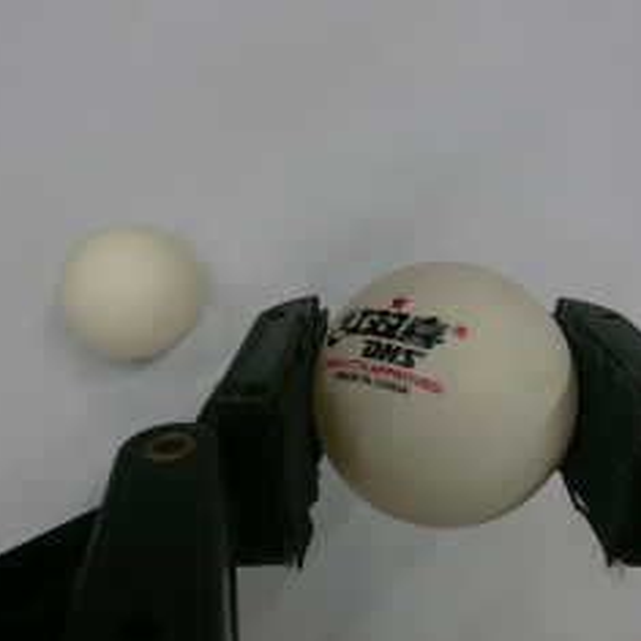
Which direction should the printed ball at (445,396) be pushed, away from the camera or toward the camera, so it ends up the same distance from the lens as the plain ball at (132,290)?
away from the camera
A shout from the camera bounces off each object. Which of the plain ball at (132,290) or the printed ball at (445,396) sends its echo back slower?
the plain ball
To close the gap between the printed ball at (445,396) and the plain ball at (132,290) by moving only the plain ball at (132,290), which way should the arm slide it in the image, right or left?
right
